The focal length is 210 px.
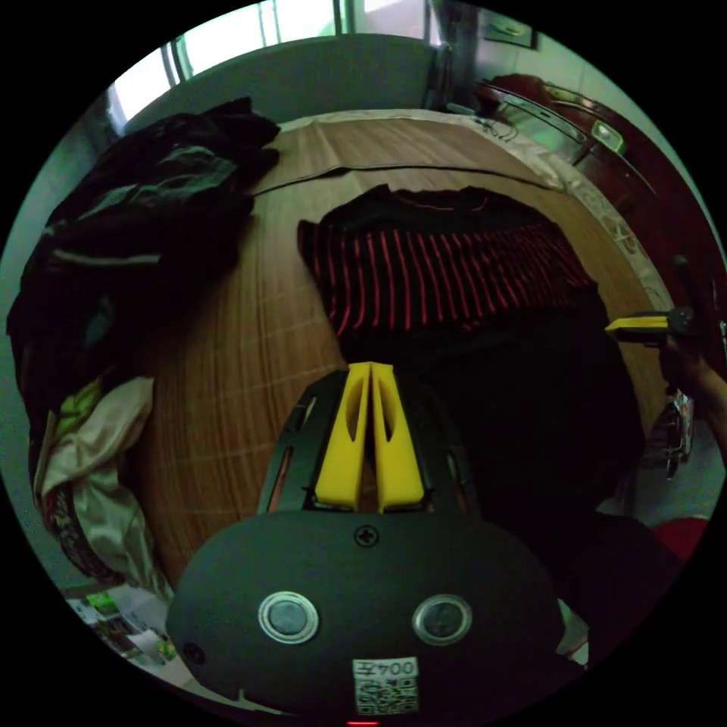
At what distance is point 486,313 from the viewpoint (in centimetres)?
25.6

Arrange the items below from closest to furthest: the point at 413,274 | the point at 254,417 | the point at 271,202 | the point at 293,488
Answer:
the point at 293,488, the point at 254,417, the point at 413,274, the point at 271,202

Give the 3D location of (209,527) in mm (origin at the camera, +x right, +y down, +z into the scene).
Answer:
(-210, 209, 189)

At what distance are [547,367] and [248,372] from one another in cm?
41.1

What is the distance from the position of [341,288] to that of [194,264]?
0.253 meters

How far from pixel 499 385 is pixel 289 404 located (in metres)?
0.255

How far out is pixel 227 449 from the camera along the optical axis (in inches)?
8.71

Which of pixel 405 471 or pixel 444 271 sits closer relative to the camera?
pixel 405 471

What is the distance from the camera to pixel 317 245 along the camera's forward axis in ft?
0.884

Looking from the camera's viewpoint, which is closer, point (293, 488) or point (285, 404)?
point (293, 488)

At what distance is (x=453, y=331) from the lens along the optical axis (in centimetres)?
24.7

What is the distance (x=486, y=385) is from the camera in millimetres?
233

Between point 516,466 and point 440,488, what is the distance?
224 mm

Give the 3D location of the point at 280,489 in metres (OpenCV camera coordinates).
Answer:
(-0.029, 0.040, 0.062)

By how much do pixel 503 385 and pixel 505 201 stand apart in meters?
0.439

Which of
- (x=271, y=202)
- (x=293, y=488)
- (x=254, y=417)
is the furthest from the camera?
(x=271, y=202)

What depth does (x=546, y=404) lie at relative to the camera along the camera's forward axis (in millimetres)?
224

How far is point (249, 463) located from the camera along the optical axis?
0.712ft

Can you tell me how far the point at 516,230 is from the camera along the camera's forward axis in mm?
313

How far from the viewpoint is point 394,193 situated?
33.3 centimetres

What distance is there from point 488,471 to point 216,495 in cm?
33.5

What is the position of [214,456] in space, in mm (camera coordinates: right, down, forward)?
(-194, 110, 219)

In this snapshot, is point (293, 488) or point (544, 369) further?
point (544, 369)
